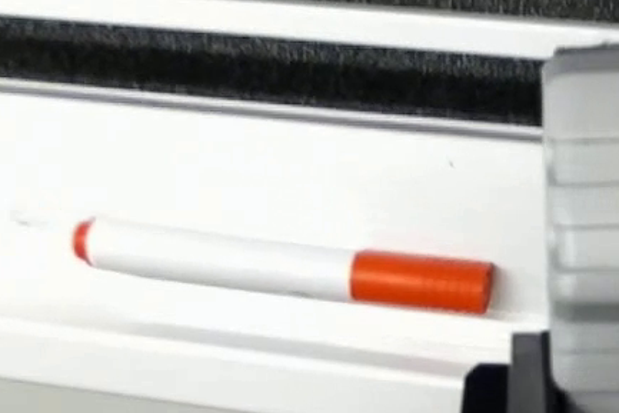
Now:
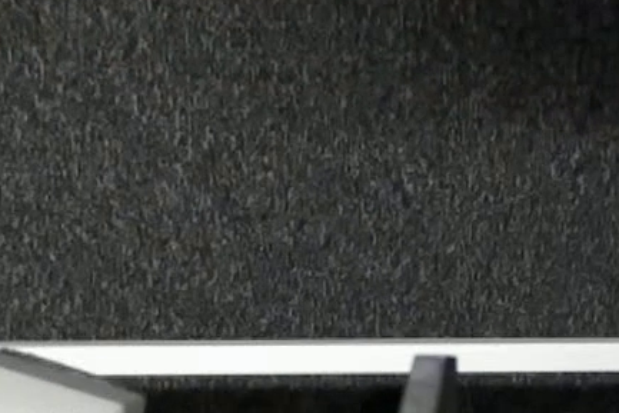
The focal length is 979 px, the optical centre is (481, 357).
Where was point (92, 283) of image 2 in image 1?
out of view
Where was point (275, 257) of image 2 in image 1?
out of view
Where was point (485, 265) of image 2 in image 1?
out of view
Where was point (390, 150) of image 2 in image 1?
out of view
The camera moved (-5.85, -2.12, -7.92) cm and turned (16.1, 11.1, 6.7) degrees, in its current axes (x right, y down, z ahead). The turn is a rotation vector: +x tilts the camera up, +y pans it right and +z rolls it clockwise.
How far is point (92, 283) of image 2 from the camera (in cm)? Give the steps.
Match in image 1: out of view, so can't triangulate
Estimated depth ≈ 100.6 cm
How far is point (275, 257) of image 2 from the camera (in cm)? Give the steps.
Match in image 1: out of view, so can't triangulate
Estimated depth ≈ 100.7 cm
